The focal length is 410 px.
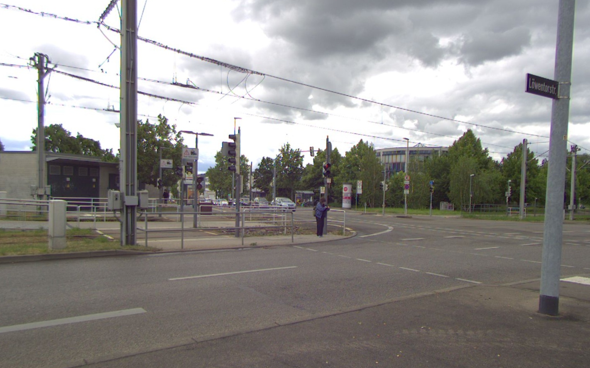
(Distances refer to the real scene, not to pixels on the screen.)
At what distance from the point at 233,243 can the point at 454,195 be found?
5171cm

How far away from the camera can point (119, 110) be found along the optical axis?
10.8m

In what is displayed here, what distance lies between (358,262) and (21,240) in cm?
919

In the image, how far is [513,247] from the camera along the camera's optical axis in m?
13.4

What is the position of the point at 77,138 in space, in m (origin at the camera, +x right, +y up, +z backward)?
(-31.45, 6.42, -56.88)

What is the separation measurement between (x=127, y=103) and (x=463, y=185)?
180ft

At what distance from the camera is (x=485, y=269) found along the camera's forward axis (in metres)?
8.98

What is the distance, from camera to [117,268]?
7.70 m

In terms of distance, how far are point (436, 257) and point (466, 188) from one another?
50.2 m

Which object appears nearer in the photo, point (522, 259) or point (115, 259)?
point (115, 259)

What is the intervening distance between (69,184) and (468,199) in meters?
49.9

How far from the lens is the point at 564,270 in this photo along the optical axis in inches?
365

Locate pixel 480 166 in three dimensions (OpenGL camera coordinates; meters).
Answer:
(24.33, 2.15, -56.82)

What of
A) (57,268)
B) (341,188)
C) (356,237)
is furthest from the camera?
(341,188)

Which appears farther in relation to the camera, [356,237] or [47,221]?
[356,237]

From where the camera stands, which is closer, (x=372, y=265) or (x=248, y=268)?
(x=248, y=268)

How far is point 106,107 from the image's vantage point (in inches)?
814

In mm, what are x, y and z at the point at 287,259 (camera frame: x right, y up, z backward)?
(-199, -1710, -9548)

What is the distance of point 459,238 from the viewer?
15.9 m

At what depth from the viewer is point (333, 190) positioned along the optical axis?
78.0 meters

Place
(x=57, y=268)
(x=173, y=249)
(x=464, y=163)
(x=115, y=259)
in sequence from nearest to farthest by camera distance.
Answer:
(x=57, y=268) → (x=115, y=259) → (x=173, y=249) → (x=464, y=163)

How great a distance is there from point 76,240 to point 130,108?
4121mm

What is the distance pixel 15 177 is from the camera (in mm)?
25669
